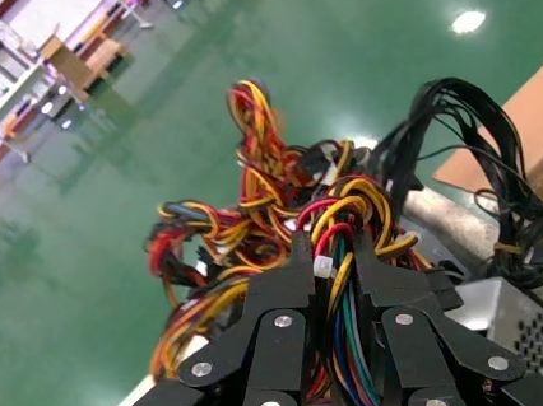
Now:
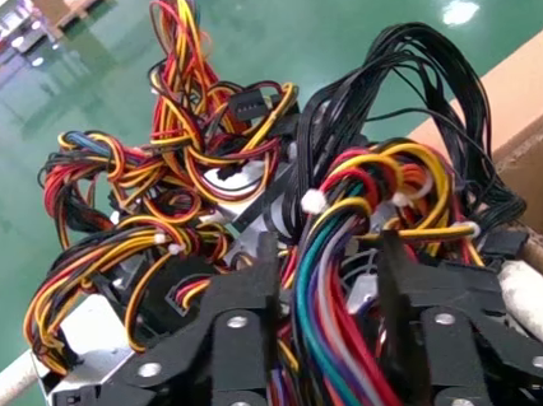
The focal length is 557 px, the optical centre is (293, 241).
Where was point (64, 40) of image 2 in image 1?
[90, 100]
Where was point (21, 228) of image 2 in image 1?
[69, 284]
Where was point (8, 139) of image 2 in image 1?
[47, 200]
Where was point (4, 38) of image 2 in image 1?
[34, 106]
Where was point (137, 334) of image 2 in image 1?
hidden
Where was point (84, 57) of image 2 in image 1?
[110, 114]
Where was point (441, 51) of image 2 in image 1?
[471, 96]
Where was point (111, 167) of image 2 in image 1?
[208, 229]
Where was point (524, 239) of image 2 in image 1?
out of view
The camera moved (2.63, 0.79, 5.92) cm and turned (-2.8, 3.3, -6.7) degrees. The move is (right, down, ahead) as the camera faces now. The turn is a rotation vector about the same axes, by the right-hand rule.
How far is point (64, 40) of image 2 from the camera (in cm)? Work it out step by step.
In image 1: (90, 100)
Lens distortion: small
Corrected for the turn = (90, 100) rotated by (2.8, -3.3, 6.7) degrees = (70, 42)
Disparity in x = 70 - 64 = 6 px, too small to triangulate
Depth by eye ≈ 511.3 cm
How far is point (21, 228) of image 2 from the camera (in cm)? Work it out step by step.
In image 1: (69, 284)
Lens distortion: small
Corrected for the turn = (69, 284) rotated by (2.8, -3.3, 6.7) degrees = (29, 229)
Disparity in x = 29 - 21 = 8 px, too small to triangulate
Depth by eye ≈ 351.5 cm
